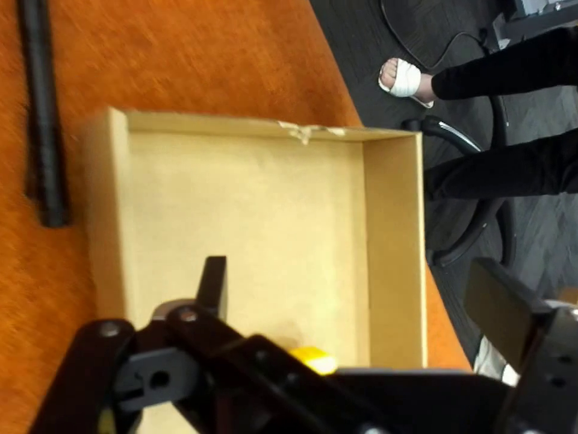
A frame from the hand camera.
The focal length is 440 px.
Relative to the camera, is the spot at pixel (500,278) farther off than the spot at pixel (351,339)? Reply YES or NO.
NO
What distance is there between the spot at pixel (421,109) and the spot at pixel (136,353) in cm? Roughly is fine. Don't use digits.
one hundred twenty-eight centimetres
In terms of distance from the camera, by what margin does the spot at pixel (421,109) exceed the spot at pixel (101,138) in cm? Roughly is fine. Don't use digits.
one hundred seven centimetres
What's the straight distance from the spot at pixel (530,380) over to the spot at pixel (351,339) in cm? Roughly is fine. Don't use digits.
thirty centimetres
